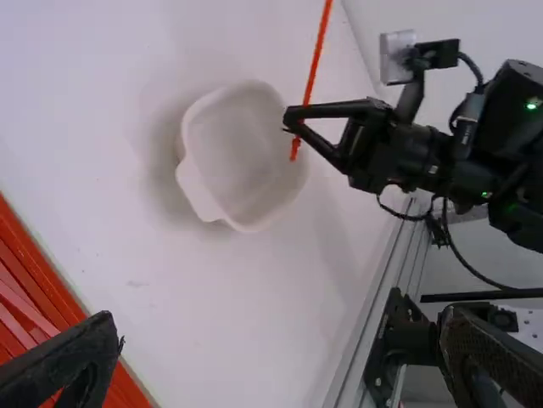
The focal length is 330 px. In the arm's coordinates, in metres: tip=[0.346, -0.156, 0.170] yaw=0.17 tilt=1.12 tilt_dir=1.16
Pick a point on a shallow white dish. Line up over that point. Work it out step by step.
Shallow white dish: pixel (236, 174)
Spot straight below the gripper: (54, 338)
Offset right in the picture: about 0.148 m
Offset up in the picture: about 0.181 m
Picture right, in the arm's axes = (cos(yaw), sin(yaw)) = (cos(0.17), sin(0.17)) = (0.986, 0.169)
Picture up, in the arm's axes = (-sin(yaw), cos(yaw)) = (-0.169, 0.986)
Move = offset right * picture right + offset up * picture up = 0.148 * (0.986, 0.169) + 0.181 * (-0.169, 0.986) = (0.115, 0.203) m
Goal = tip + move = (0.346, -0.156) + (0.115, 0.203) = (0.461, 0.047) m
Length of the move = sqrt(0.115^2 + 0.203^2) = 0.233 m
Lined up before moving (within 0.02 m)? 0.233 >= 0.02, so no
